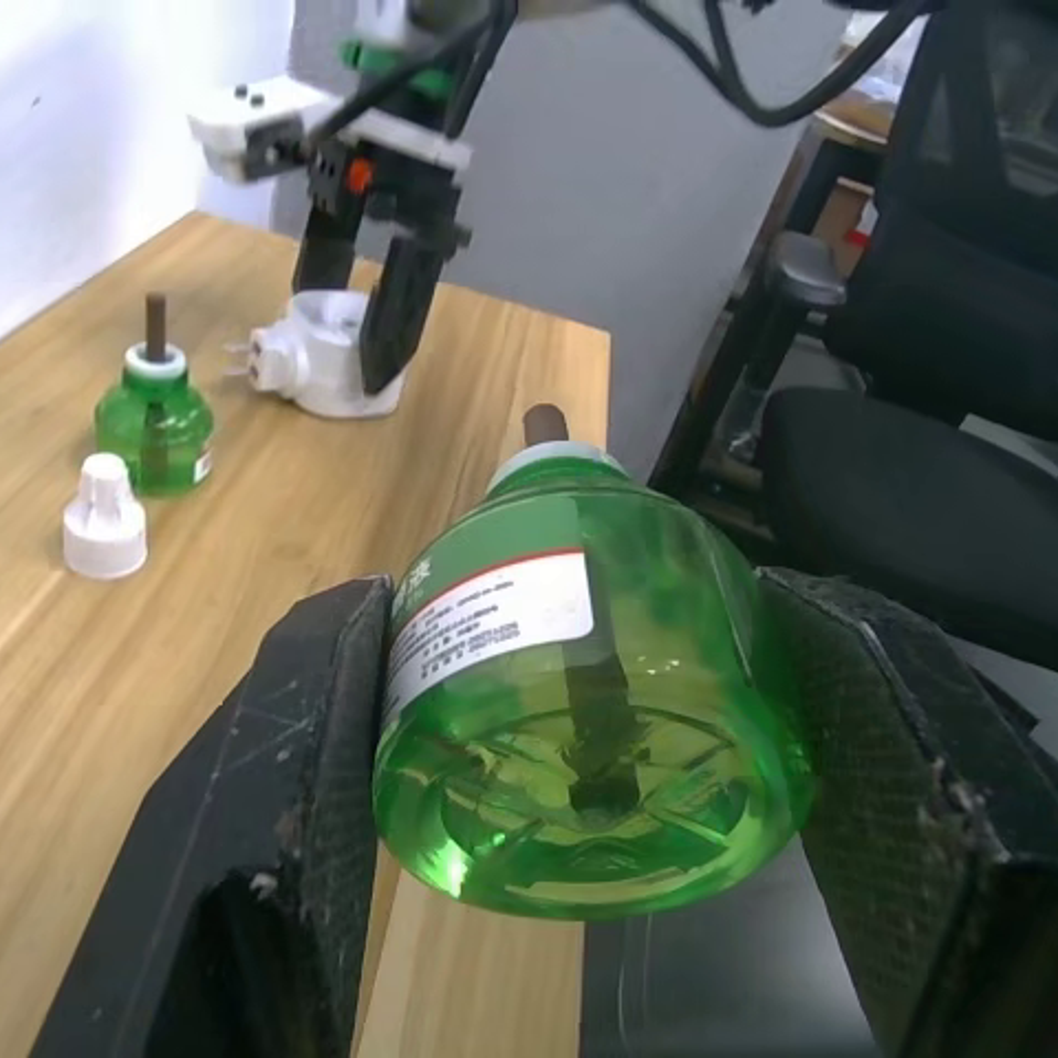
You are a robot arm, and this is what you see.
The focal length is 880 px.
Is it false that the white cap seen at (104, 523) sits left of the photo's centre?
No

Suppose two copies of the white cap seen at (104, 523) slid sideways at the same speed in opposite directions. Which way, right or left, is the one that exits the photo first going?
Left

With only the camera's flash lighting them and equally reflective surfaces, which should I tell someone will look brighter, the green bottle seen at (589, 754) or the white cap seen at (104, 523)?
The green bottle

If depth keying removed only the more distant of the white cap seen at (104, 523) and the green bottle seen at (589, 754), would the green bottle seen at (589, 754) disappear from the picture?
No

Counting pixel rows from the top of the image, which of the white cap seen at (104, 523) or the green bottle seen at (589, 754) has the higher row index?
The green bottle

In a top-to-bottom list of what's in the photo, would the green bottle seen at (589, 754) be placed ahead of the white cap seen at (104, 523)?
No

